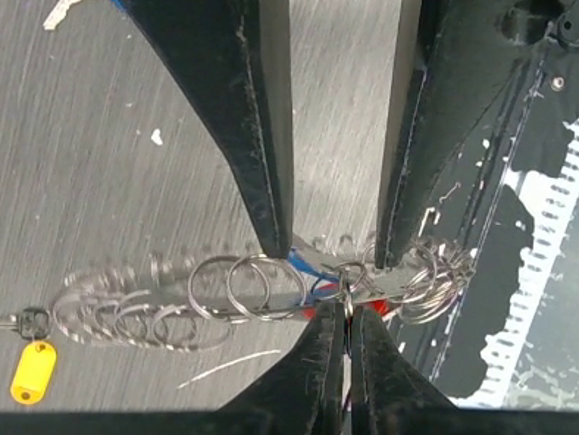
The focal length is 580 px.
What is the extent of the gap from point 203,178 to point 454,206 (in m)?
0.191

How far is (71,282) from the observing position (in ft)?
1.379

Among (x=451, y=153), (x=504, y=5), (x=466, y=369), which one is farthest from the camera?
(x=466, y=369)

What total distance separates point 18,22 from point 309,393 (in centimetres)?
39.1

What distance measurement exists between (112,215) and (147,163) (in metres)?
0.044

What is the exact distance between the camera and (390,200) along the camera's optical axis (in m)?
0.120

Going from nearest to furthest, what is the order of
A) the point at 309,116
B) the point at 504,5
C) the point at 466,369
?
the point at 504,5, the point at 309,116, the point at 466,369

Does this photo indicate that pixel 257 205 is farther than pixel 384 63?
No

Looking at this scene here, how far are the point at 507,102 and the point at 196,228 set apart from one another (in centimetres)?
25.4

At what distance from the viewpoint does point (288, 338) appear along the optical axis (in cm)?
44.0

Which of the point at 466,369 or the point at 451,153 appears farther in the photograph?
the point at 466,369

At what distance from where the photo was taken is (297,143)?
1.392 ft

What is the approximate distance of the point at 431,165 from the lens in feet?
0.356

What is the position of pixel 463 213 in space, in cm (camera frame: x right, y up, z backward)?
(13.6, 0.3, -44.1)

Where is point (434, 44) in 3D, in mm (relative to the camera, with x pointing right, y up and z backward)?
(21, 25, -84)

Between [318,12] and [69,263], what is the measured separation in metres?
0.248

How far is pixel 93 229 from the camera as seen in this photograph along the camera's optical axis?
1.371 ft

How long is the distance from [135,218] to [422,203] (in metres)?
0.329

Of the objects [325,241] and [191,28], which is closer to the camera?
[191,28]

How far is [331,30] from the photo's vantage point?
16.44 inches

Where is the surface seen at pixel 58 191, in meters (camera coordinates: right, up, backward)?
(-0.157, 0.017, -0.413)

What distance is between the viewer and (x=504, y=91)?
0.434 meters

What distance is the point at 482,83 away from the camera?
0.090 m
